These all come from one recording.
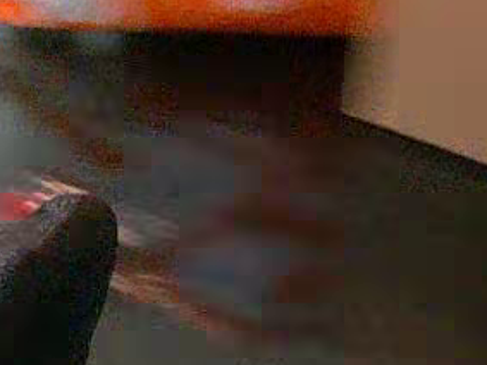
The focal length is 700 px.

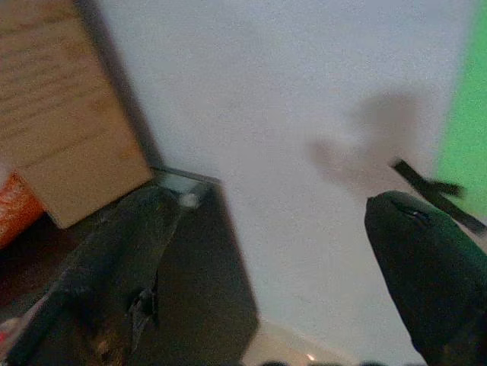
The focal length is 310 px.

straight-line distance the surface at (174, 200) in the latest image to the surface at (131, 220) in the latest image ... 0.025 metres.
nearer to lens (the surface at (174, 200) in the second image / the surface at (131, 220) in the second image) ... The surface at (131, 220) in the second image.
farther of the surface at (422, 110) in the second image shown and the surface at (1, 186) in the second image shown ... The surface at (1, 186) in the second image shown.
